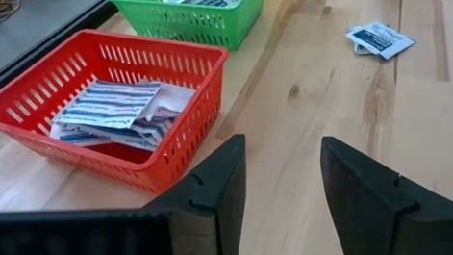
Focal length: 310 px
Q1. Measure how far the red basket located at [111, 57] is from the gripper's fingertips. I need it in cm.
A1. 23.2 cm

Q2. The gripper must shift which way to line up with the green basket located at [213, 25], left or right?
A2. left

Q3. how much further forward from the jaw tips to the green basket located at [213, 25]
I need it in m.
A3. 0.216 m

